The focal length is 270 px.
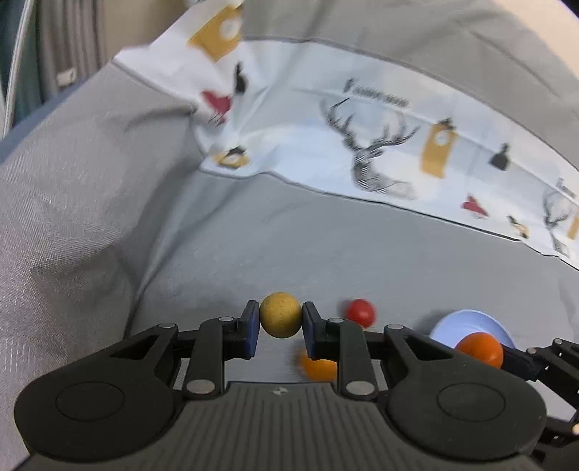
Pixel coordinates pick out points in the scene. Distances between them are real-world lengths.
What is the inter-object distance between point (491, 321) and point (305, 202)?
0.321 meters

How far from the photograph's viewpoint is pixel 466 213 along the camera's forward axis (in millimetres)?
456

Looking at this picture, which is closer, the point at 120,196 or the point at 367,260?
the point at 120,196

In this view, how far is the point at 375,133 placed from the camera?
0.485 m

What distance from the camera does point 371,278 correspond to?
32.9 centimetres

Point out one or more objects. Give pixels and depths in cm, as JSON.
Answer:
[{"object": "yellow round fruit", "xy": [280, 315], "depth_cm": 13.7}, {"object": "pale blue plate", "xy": [461, 324], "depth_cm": 29.0}, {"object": "red fruit", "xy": [359, 311], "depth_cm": 27.3}, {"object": "small orange fruit", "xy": [319, 367], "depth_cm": 22.1}, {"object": "white pillowcase", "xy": [362, 151], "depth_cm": 49.1}, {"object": "grey bedsheet", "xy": [252, 235], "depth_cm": 33.3}]

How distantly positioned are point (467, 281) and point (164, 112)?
0.467 m

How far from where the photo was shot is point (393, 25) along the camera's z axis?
0.344 meters

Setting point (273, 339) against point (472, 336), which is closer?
point (472, 336)

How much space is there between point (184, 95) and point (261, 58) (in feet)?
0.651

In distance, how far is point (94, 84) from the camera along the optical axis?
0.625 ft

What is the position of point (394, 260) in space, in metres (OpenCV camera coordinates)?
(0.144, 0.034, 0.353)

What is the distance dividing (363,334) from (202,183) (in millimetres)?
347

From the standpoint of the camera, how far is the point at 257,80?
419 mm

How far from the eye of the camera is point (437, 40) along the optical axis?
347 millimetres

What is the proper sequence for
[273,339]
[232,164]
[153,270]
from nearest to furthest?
[273,339]
[153,270]
[232,164]

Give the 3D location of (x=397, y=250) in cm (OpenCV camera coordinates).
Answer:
(15.3, 2.0, 36.6)

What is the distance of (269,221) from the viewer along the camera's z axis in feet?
1.151
